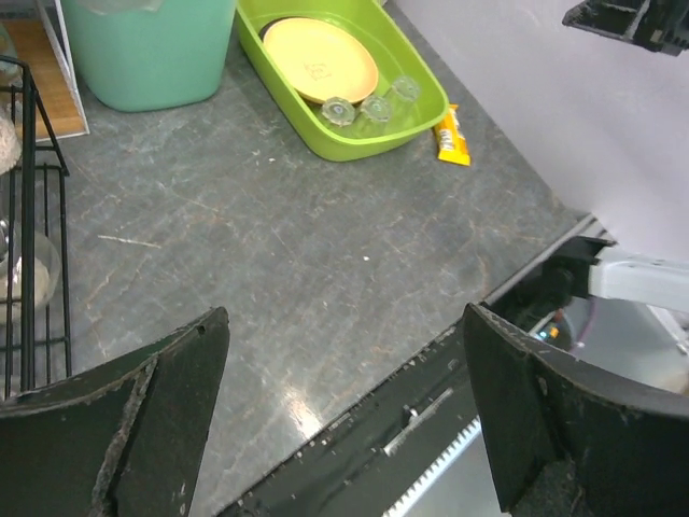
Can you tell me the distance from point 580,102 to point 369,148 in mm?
444

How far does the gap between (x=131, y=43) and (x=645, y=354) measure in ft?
3.010

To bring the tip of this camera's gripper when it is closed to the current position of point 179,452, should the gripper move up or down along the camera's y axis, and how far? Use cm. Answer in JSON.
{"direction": "down", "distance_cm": 2.9}

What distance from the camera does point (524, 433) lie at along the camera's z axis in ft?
0.314

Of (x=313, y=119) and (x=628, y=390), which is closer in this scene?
(x=628, y=390)

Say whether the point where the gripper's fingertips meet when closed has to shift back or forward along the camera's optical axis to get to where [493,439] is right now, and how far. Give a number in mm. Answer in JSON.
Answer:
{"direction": "back", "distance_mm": 33}

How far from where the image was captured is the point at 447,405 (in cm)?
56.2

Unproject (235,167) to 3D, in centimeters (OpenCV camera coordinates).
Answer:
(-16.6, -13.1, 60.2)

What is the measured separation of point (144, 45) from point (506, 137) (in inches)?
26.92

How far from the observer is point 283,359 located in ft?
1.680

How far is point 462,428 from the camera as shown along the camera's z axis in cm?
55.6

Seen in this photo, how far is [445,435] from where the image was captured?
0.542 metres

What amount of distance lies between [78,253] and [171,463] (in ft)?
1.530

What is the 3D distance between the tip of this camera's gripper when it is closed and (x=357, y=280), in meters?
0.448

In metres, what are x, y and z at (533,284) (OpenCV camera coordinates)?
(0.282, 0.039, 0.650)

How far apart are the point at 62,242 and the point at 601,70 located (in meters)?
0.869

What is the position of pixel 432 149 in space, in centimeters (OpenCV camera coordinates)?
(14.8, -20.2, 77.1)

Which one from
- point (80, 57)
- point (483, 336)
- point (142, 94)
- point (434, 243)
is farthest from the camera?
point (434, 243)

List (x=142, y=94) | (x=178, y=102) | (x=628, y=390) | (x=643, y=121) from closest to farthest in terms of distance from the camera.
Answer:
(x=628, y=390)
(x=142, y=94)
(x=178, y=102)
(x=643, y=121)

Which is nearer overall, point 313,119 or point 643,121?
point 313,119

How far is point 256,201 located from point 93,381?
1.724ft

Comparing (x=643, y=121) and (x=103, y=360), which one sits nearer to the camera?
(x=103, y=360)

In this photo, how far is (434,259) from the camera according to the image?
0.663 m

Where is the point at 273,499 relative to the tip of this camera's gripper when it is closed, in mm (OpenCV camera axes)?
(-80, 235, 295)

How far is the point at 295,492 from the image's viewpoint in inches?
17.85

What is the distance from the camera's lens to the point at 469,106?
87.0 cm

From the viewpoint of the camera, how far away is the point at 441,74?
884 mm
